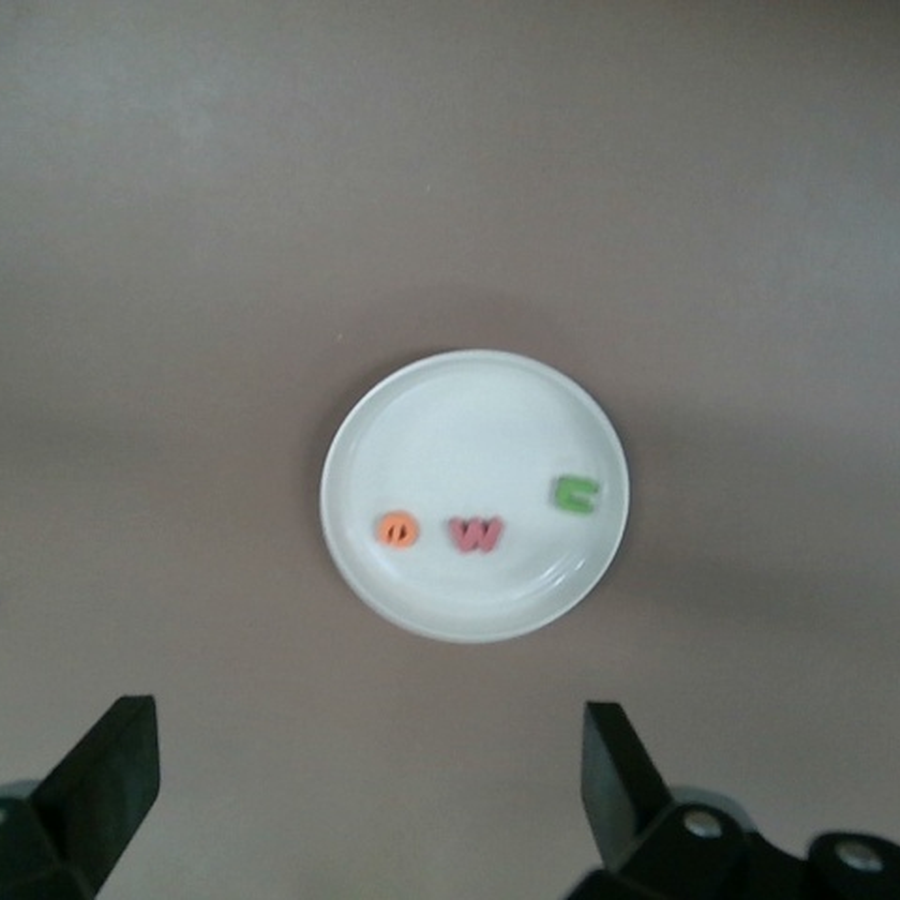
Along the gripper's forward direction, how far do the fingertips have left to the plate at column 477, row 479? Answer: 32 cm
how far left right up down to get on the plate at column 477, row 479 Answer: Right 5 cm and up 0 cm
